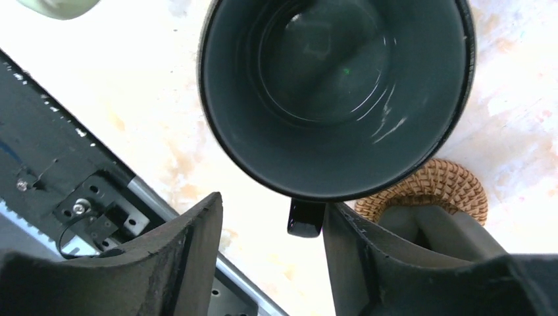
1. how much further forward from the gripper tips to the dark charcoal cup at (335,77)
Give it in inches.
2.6 in
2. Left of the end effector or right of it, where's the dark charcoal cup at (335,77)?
right
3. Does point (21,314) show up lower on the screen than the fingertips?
yes
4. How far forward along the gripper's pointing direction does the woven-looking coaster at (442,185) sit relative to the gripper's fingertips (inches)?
1.5 in
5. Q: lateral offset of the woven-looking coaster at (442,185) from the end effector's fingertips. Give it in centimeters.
12.3 cm to the right
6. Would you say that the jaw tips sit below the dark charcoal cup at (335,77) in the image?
yes
